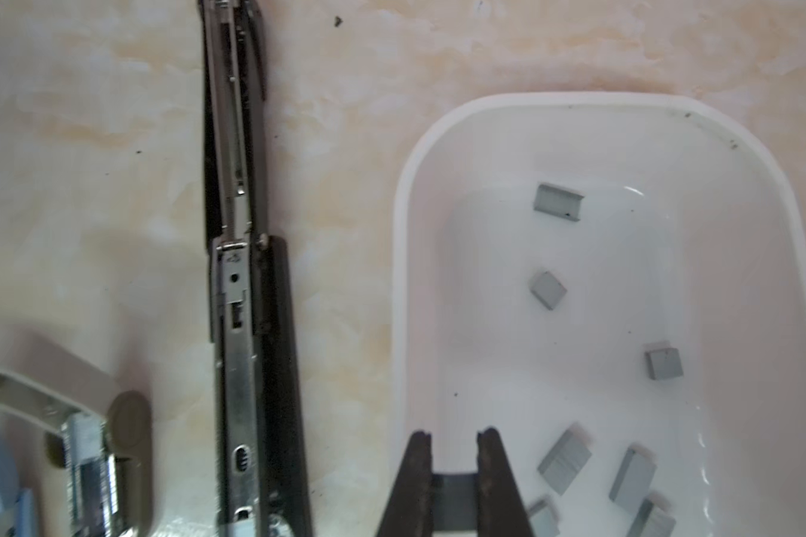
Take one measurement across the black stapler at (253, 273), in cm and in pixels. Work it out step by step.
Real size ≈ 3.5 cm
Endpoints: (209, 275), (288, 272)
Apparent size = √((288 − 209)² + (275 − 272)²) = 79 px
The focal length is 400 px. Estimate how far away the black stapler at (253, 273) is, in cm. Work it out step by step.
Distance = focal length × real size ÷ apparent size = 400 × 3.5 ÷ 79 = 17.7 cm
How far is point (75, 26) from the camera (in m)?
0.232
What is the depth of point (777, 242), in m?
0.163
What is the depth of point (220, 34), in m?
0.205
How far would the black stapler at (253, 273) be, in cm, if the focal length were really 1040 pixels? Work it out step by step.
Distance = focal length × real size ÷ apparent size = 1040 × 3.5 ÷ 79 = 46.1 cm
